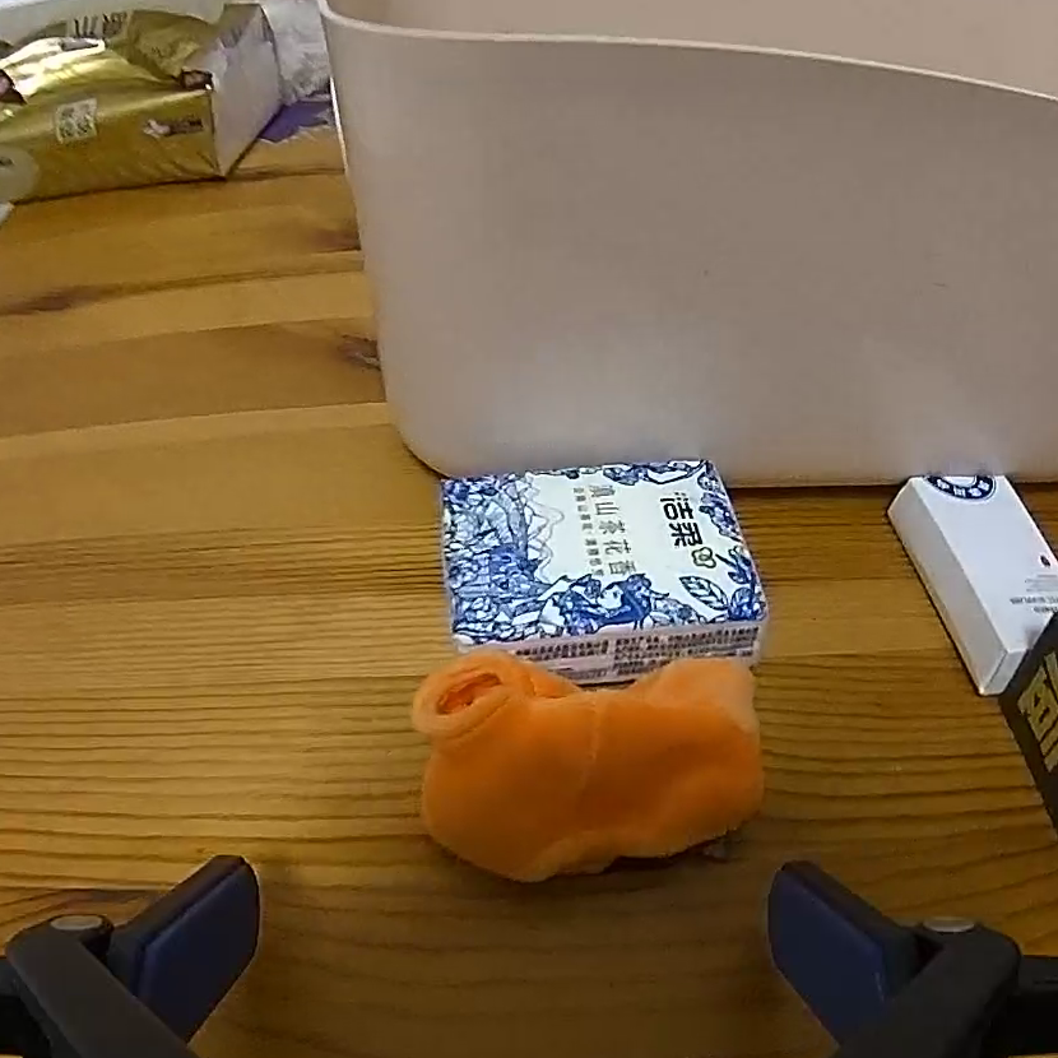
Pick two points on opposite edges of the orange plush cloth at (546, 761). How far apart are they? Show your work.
True size ≈ 5.9 cm
Opposite edges: (425, 774), (759, 740)
Apparent size = √((759 − 425)² + (774 − 740)²) = 336 px
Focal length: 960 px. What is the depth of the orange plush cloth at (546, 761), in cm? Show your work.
Depth = focal length × true size ÷ apparent size = 960 × 5.9 ÷ 336 = 16.9 cm
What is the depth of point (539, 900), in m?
0.168
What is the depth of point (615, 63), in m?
0.136
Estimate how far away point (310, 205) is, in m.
0.347
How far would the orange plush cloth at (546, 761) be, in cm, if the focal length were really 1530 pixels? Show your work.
Depth = focal length × true size ÷ apparent size = 1530 × 5.9 ÷ 336 = 26.9 cm
